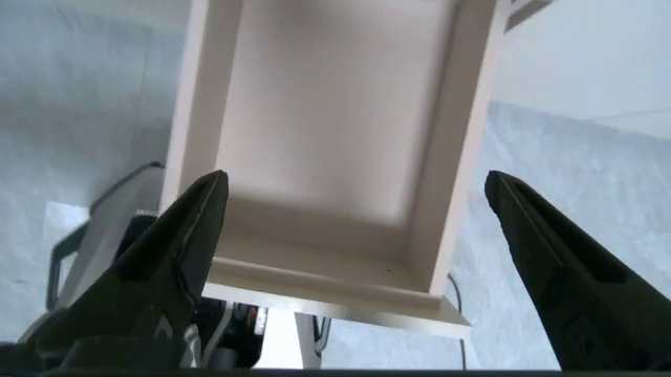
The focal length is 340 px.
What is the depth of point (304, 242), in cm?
56.6
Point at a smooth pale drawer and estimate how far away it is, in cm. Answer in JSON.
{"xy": [336, 136], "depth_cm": 55.6}
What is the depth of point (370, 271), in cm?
47.6
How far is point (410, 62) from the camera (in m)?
0.543
